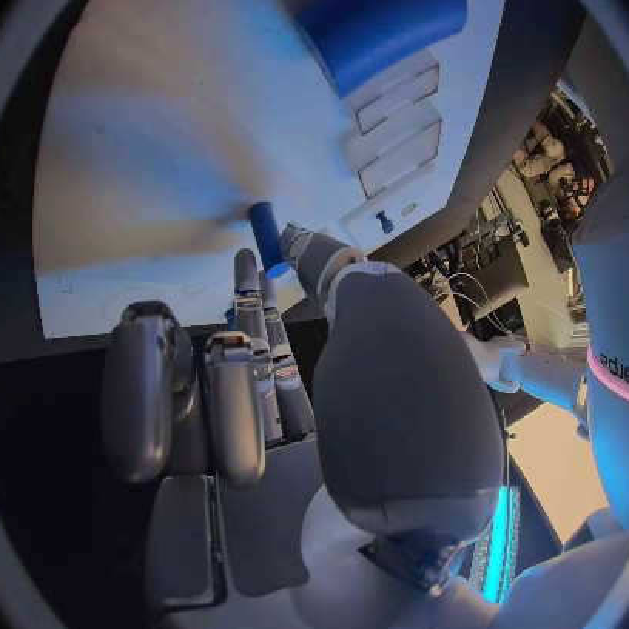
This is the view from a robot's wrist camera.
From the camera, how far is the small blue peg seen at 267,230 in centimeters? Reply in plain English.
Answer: Judging by eye, the small blue peg seen at 267,230 is 12.0 cm from the camera.
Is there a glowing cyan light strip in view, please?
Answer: Yes, at the lower right
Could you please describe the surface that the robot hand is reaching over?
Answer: A flat white tabletop or board
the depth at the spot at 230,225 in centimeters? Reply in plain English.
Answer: The estimated depth of the spot at 230,225 from the camera is 14.2 cm.
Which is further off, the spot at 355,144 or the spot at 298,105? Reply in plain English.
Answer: From the camera's viewpoint, the farther of the spot at 355,144 and the spot at 298,105 is the spot at 355,144.
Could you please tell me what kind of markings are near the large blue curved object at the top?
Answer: Thin dark rectangular outlines
